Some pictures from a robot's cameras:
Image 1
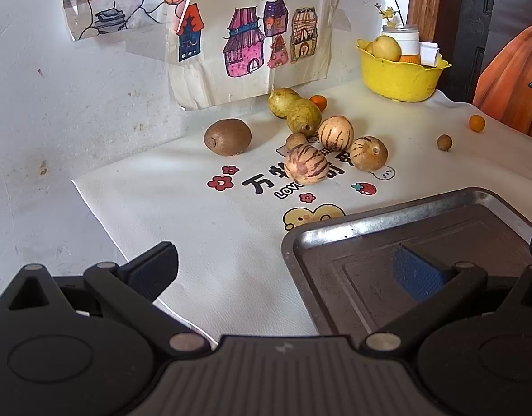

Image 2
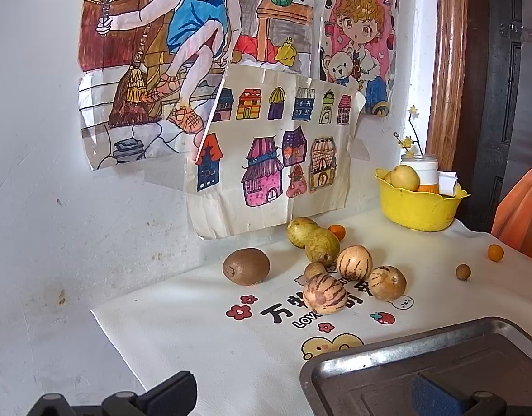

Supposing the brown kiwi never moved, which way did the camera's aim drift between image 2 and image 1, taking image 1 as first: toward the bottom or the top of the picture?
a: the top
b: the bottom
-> a
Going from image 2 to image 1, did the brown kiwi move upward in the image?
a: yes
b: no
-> a
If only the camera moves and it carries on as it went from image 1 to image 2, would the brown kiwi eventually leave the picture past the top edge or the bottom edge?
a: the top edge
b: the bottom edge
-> b
